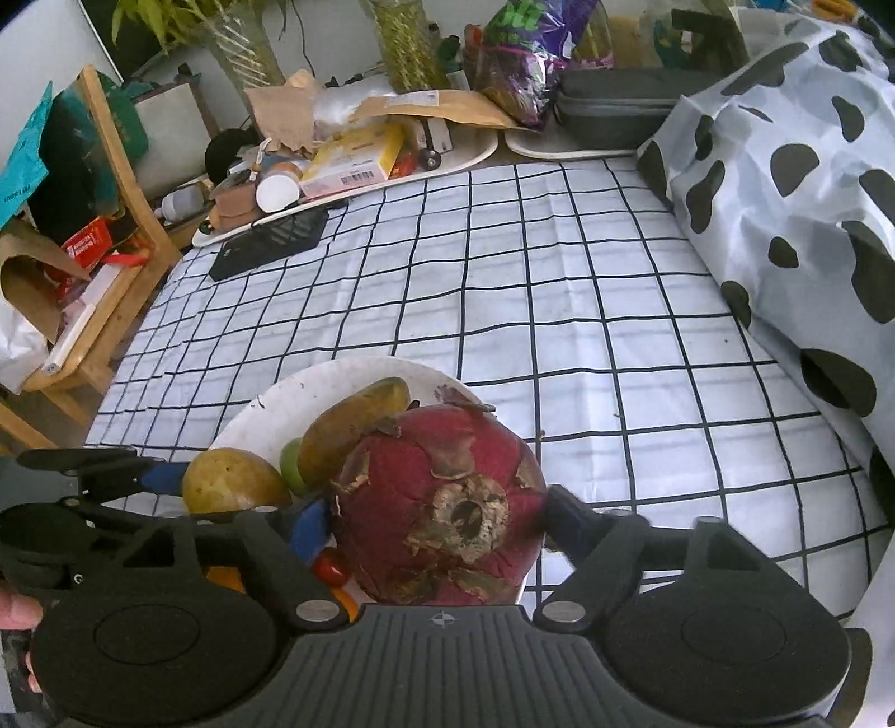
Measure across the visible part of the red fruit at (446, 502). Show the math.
Real size ≈ 6.0 cm
Edge pixels: (336, 502), (543, 502)
Apparent size = 543 - 336 = 207 px
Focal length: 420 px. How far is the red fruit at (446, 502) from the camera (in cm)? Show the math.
Depth = focal length * real size / apparent size = 420 * 6.0 / 207 = 12.2 cm
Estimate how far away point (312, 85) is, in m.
0.486
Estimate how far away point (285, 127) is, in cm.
42.1
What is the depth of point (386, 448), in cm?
11.7
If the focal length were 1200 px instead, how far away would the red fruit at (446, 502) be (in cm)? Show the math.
Depth = focal length * real size / apparent size = 1200 * 6.0 / 207 = 34.8 cm
